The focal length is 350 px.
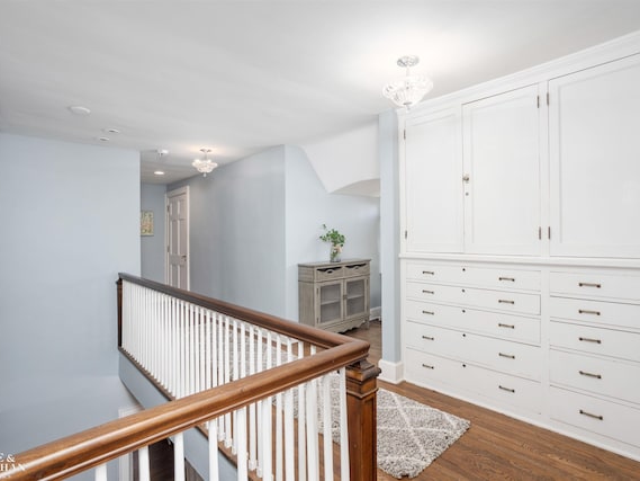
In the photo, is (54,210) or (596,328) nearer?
(596,328)

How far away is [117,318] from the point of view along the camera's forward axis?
13.1ft

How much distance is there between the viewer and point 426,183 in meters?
2.93

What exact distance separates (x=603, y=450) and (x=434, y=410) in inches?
37.9

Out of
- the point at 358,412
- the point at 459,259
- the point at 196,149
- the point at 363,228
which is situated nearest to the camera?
the point at 358,412

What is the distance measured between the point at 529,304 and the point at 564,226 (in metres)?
0.56

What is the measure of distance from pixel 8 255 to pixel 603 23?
201 inches

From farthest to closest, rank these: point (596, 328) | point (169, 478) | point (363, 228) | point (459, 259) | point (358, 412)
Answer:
1. point (363, 228)
2. point (169, 478)
3. point (459, 259)
4. point (596, 328)
5. point (358, 412)

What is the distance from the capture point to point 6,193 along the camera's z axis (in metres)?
3.47

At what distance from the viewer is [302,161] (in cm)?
452

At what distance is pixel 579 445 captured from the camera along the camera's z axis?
84.1 inches

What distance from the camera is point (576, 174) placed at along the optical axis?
7.24 ft

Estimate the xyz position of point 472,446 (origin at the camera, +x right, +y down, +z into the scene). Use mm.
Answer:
(937, 1261, 2147)

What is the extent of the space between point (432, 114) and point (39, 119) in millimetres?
3485

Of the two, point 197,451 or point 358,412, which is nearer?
point 358,412

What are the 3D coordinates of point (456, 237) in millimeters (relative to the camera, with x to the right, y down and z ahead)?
(1076, -27, 2768)

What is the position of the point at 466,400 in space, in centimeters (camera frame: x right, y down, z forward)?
(113, 123, 270)

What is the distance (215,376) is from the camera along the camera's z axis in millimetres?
1961

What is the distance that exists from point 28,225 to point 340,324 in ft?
12.1

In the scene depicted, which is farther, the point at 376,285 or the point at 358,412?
the point at 376,285

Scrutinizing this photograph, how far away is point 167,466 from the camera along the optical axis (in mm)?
3757

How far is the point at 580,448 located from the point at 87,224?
4.77 metres

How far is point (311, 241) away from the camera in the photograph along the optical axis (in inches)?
183
